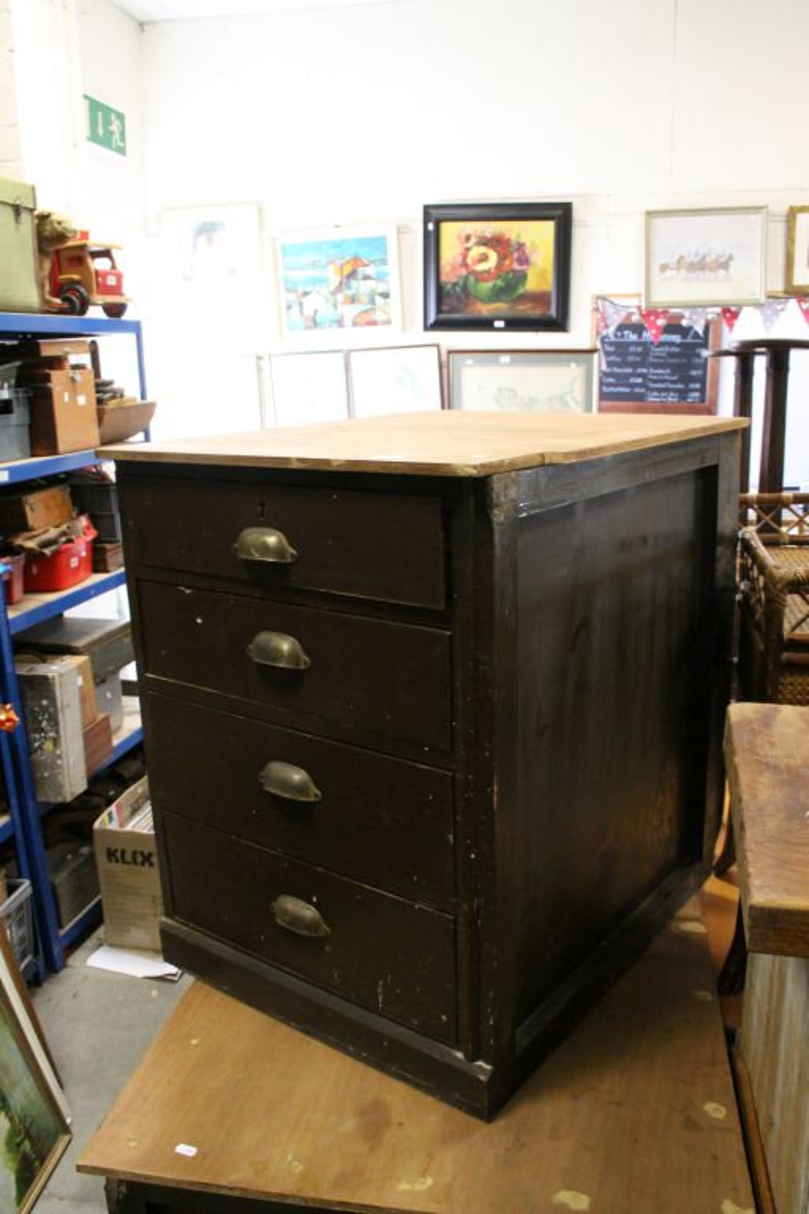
Q: Relative to the camera, is the white paper at (133, 963) farther off than the spot at pixel (711, 10)? Answer in JSON.
A: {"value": false}
Q: what depth is the pine wooden top at (432, 443) at
In feet, please. Answer in JSON.
A: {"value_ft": 6.3}
Q: How far is the plastic container at (62, 565) from me, looking through this camera (feet)? Answer in JSON.
A: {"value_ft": 10.9}
Q: From where the camera stands, is the framed print leaning on wall at (522, 380) or the spot at pixel (318, 582) closer? Answer in JSON.
A: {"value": "spot at pixel (318, 582)"}
Q: Of the two, the chest of drawers at (432, 718) and the spot at pixel (673, 871), which is closest to the camera? Answer in JSON.
A: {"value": "chest of drawers at (432, 718)"}
Q: Guess how far the cardboard box at (128, 871) is from the lens. In feet, please. Answer in JSON.
A: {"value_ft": 10.3}
